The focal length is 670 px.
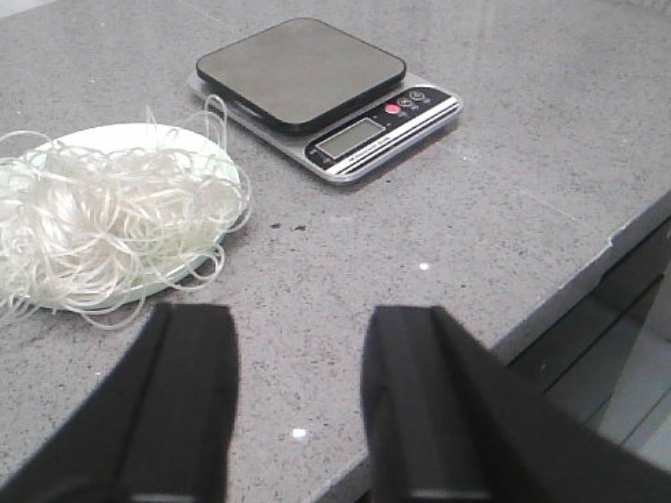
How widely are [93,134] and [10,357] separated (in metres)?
0.197

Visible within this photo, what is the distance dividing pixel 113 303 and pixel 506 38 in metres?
0.460

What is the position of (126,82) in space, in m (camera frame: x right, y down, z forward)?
(-0.194, -0.157, 0.604)

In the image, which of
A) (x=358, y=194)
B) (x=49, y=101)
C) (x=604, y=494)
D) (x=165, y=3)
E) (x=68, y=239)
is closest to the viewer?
(x=604, y=494)

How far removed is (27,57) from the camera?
0.641 metres

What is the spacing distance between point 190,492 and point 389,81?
1.610 ft

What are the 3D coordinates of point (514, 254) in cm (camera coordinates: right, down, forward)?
(11.5, 0.1, 43.9)

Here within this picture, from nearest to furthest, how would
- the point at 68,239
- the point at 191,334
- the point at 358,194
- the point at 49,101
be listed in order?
the point at 191,334 → the point at 68,239 → the point at 358,194 → the point at 49,101

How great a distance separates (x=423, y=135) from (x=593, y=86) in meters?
0.183

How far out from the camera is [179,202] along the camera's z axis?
1.311ft

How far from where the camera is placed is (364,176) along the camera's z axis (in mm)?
490

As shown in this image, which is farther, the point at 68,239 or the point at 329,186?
the point at 329,186

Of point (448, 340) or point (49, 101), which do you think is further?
point (49, 101)

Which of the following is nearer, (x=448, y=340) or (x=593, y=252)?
(x=448, y=340)

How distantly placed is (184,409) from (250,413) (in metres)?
0.281

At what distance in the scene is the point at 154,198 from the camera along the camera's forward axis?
389 millimetres

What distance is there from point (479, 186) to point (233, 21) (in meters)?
0.356

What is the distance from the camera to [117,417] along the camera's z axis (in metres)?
0.083

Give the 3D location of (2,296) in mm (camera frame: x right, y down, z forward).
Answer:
(-204, 27, 406)

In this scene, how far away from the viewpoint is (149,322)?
0.341 ft

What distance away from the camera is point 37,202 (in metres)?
0.371

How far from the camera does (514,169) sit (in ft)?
1.648

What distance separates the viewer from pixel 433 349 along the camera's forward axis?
4.13 inches
